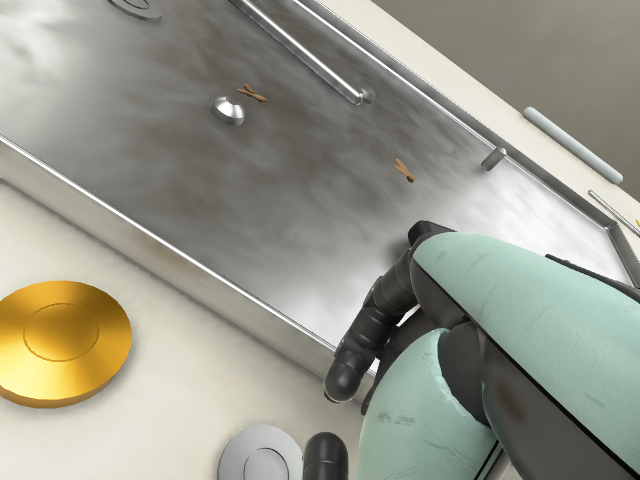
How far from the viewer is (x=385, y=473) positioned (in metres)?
0.09

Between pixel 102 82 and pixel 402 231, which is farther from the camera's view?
pixel 402 231

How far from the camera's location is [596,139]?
6.909 feet

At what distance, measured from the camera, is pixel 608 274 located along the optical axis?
0.61 metres

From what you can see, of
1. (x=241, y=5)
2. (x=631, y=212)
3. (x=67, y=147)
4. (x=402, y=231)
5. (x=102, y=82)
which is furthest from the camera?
(x=631, y=212)

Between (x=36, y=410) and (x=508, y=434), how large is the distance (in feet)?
0.58

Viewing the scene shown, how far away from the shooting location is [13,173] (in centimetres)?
21.6

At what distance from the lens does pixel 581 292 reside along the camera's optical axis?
0.07 metres

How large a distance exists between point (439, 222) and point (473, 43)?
1.92m

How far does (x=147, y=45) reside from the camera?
37.3cm

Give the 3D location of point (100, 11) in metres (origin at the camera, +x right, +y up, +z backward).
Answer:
(-0.190, 0.198, -0.369)

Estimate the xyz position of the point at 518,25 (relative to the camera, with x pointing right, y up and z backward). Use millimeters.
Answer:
(898, 970, -1930)

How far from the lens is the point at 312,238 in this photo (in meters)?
0.32

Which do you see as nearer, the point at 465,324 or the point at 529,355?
the point at 529,355

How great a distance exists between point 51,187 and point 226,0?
16.75 inches

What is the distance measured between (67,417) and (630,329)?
0.19 m

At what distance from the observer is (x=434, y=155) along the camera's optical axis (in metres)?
0.56

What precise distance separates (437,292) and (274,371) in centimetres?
15.2

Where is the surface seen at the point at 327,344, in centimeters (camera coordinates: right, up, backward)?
(0.4, -5.6, -22.8)

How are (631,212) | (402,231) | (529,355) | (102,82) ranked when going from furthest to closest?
(631,212)
(402,231)
(102,82)
(529,355)

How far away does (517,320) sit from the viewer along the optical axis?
0.245ft

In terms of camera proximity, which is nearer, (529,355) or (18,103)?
(529,355)

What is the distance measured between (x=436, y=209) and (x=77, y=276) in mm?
351
